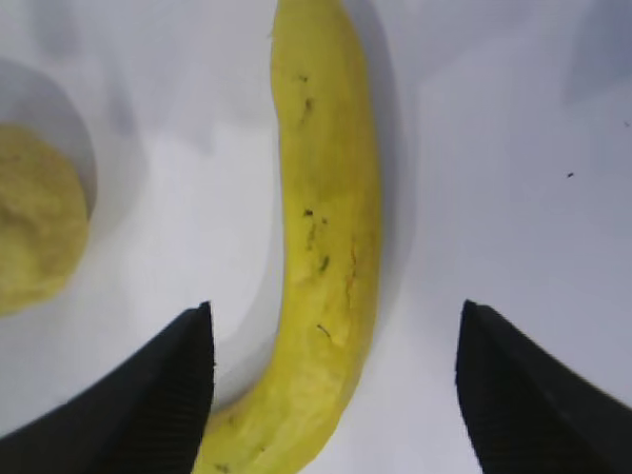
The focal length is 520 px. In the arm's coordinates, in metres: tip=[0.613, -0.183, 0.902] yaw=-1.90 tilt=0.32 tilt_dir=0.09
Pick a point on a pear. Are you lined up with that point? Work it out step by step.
Pear: pixel (37, 216)
Where the gripper would land: (351, 290)
Offset right in the image ≈ -0.102 m
Offset up in the image ≈ 0.023 m
Image right, in the arm's axes = (cos(yaw), sin(yaw)) = (cos(-1.90), sin(-1.90)) = (-0.323, -0.946)
Image up, in the arm's axes = (-sin(yaw), cos(yaw)) = (0.946, -0.323)
Move = offset right * image right + offset up * image up = -0.102 * (-0.323, -0.946) + 0.023 * (0.946, -0.323) = (0.055, 0.089) m
New position = tip + move = (0.613, -0.183) + (0.055, 0.089) = (0.668, -0.094) m
Distance to move = sqrt(0.055^2 + 0.089^2) = 0.105 m
Lined up (within 0.02 m)? 0.105 >= 0.02, so no
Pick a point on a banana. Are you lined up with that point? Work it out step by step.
Banana: pixel (328, 212)
Where the gripper would land: (351, 290)
Offset right in the image ≈ -0.007 m
Offset up in the image ≈ 0.025 m
Image right, in the arm's axes = (cos(yaw), sin(yaw)) = (cos(-1.90), sin(-1.90)) = (-0.323, -0.946)
Image up, in the arm's axes = (-sin(yaw), cos(yaw)) = (0.946, -0.323)
Move = offset right * image right + offset up * image up = -0.007 * (-0.323, -0.946) + 0.025 * (0.946, -0.323) = (0.026, -0.001) m
New position = tip + move = (0.613, -0.183) + (0.026, -0.001) = (0.639, -0.184) m
Distance to move = sqrt(0.026^2 + (-0.001)^2) = 0.026 m
Lined up (within 0.02 m)? 0.026 >= 0.02, so no
